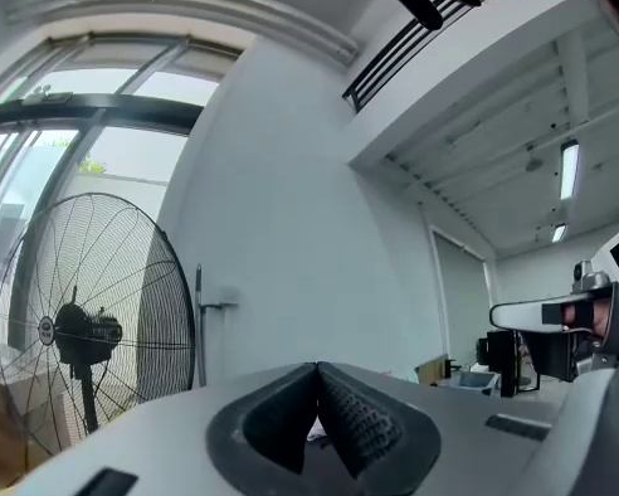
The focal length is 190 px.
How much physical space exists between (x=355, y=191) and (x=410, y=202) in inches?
39.72

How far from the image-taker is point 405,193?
2.139 meters

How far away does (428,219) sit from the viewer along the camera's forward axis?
2208 mm

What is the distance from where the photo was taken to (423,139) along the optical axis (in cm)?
165.0

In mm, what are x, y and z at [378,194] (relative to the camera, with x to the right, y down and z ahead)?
(665, -532, 1784)

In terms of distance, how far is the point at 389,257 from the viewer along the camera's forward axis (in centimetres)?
156.1

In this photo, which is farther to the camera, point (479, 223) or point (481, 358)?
point (479, 223)

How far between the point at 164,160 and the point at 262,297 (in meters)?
1.298

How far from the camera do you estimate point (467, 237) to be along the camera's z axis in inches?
122.13

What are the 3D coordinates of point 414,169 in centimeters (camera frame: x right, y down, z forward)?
(124.8, -97.0, 205.6)

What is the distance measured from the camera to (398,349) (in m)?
1.275

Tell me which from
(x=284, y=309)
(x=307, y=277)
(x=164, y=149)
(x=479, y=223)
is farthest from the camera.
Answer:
(x=479, y=223)

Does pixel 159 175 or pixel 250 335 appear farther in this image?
pixel 159 175

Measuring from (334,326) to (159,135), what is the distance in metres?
1.985

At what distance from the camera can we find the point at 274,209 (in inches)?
44.21

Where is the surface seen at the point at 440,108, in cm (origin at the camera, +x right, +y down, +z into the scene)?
(93.5, -103.9, 106.6)

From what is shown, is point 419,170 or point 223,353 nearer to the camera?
point 223,353

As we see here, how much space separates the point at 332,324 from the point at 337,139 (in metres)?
1.685

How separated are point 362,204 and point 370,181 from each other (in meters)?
0.365

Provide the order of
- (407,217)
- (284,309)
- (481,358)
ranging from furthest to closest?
(481,358), (407,217), (284,309)

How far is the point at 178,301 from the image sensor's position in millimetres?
709

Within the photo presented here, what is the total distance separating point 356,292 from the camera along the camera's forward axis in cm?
123.8

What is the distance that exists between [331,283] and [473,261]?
423.0cm
